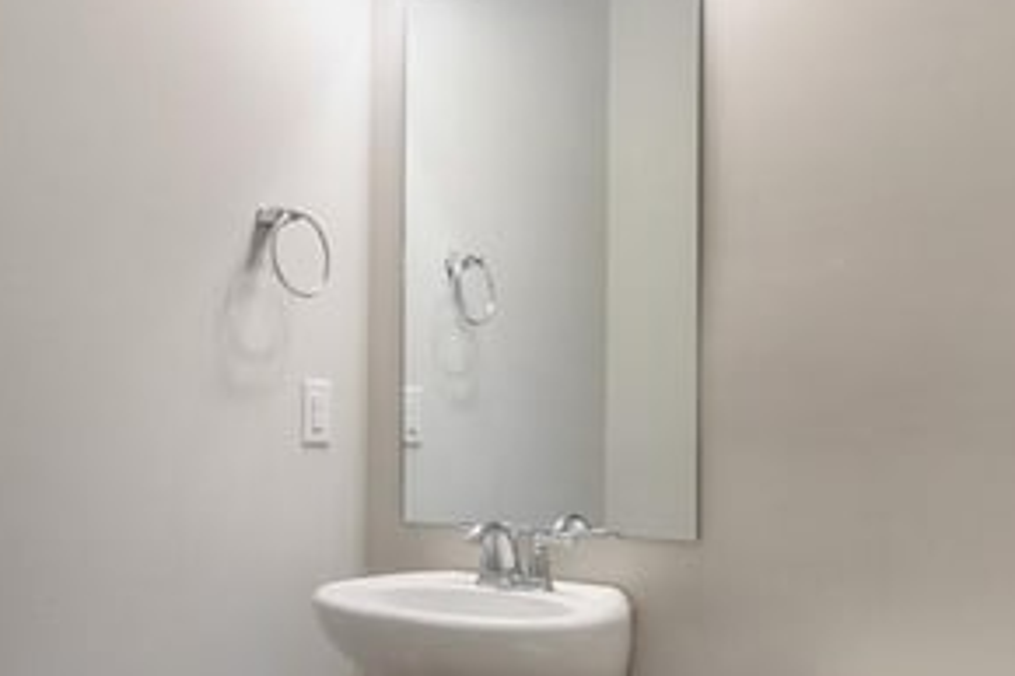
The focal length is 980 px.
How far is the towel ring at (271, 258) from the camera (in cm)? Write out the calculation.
Opposite edges: (294, 207), (294, 298)
Physical size ~ 17.1 cm
Size in the image = 298 - 207 = 91 px
Distance from the camera = focal length * physical size / size in the image = 980 * 17.1 / 91 = 184.2 cm
